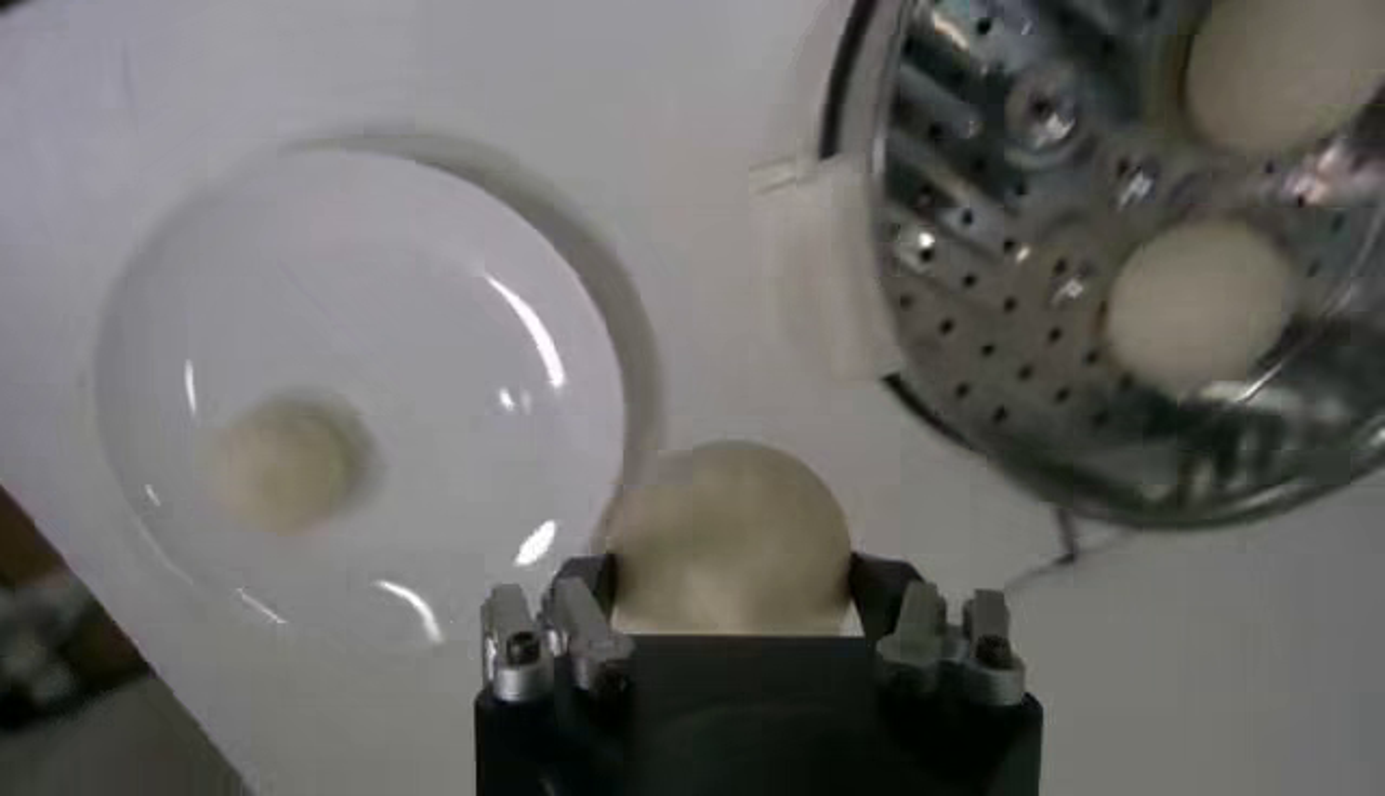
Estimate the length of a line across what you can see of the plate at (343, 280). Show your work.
True size: about 33.1 cm
Opposite edges: (146, 529), (570, 269)
Size in pixels = sqrt((570 - 146)^2 + (529 - 269)^2) = 497 px
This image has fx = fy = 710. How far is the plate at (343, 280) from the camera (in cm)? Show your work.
Distance from the camera = focal length * true size / size in pixels = 710 * 33.1 / 497 = 47.3 cm
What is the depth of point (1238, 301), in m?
0.308
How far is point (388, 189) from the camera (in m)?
0.418
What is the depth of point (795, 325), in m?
0.477
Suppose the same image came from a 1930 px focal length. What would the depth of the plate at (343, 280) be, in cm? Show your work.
Distance from the camera = focal length * true size / size in pixels = 1930 * 33.1 / 497 = 128.5 cm
